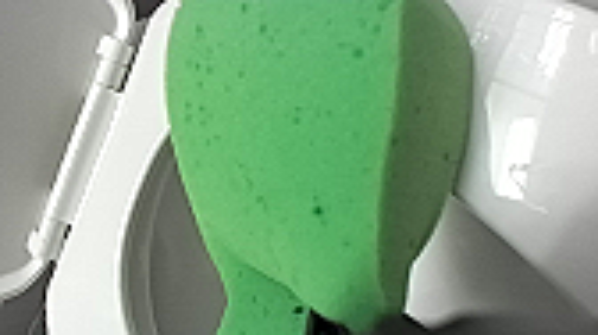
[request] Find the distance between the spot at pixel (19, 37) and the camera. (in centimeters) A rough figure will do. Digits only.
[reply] 25
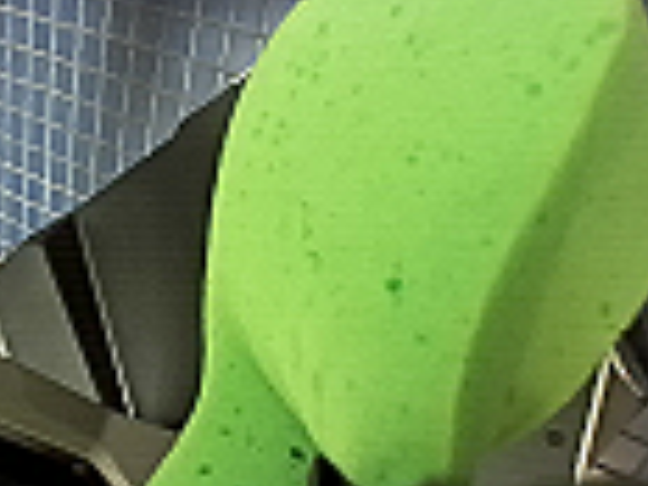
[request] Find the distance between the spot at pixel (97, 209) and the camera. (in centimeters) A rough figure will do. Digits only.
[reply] 49
